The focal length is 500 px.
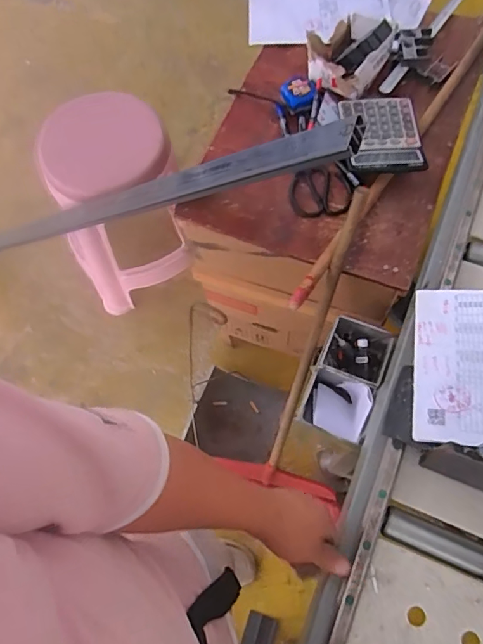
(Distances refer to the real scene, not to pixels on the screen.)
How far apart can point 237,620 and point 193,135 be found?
158.0 centimetres

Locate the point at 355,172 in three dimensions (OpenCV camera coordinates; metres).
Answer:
(0.196, -0.256, 0.849)

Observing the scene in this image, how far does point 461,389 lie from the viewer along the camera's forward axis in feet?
1.944

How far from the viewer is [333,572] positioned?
0.555 meters

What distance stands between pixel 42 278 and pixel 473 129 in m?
1.305

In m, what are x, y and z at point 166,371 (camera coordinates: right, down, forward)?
(-0.225, 0.147, 1.487)

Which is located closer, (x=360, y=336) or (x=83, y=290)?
(x=360, y=336)

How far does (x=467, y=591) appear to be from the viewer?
22.43 inches

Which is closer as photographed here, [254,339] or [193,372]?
[254,339]

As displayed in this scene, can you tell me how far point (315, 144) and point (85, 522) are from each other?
0.545 meters

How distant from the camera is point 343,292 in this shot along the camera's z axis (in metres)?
0.927

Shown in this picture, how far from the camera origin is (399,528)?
0.598 m

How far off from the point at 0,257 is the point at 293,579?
1332 millimetres

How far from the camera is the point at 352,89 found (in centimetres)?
90.9

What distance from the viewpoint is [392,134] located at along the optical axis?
34.33 inches

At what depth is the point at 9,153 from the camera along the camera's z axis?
182.0 cm

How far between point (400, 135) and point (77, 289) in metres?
1.100

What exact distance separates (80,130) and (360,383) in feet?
3.226

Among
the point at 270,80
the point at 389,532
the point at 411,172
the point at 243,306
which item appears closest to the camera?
the point at 389,532

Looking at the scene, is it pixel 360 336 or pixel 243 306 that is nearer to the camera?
pixel 360 336

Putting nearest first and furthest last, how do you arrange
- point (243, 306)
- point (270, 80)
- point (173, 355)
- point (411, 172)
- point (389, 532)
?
point (389, 532) < point (411, 172) < point (270, 80) < point (243, 306) < point (173, 355)

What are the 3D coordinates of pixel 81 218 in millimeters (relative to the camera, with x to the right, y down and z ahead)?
(-348, -224, 1077)

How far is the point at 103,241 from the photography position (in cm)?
138.8
